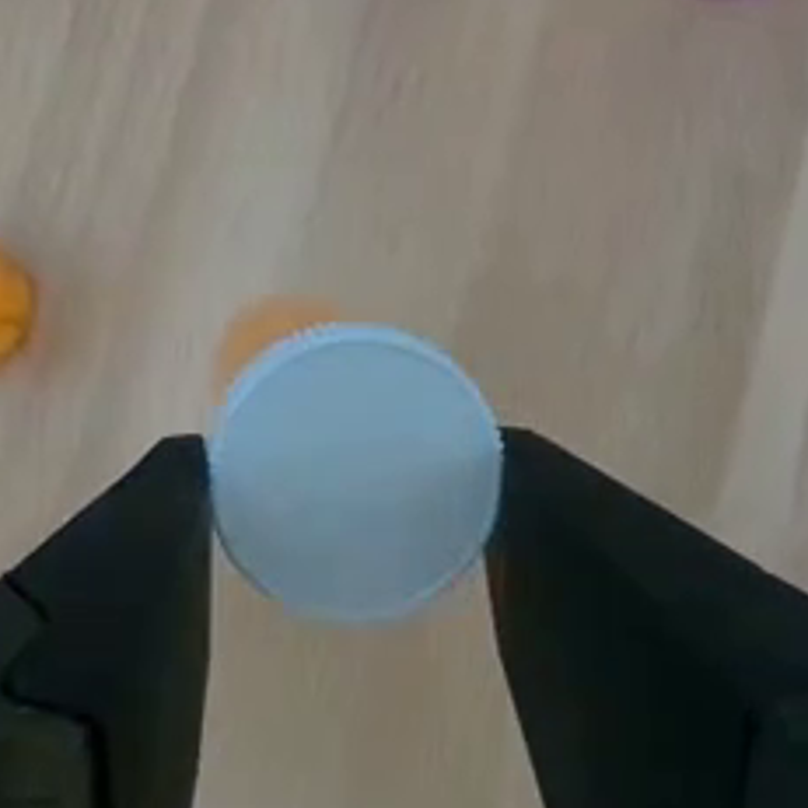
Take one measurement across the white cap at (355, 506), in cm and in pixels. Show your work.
Actual size: about 2.6 cm
Edge pixels: (355, 327), (355, 620)
Size in pixels = 620 - 327 = 293 px
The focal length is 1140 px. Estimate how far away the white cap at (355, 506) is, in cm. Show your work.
Distance from the camera = focal length * actual size / size in pixels = 1140 * 2.6 / 293 = 10.1 cm
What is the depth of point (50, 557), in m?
0.078
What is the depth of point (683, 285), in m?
0.180
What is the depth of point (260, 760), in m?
0.175
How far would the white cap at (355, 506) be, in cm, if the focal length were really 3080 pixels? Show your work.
Distance from the camera = focal length * actual size / size in pixels = 3080 * 2.6 / 293 = 27.3 cm
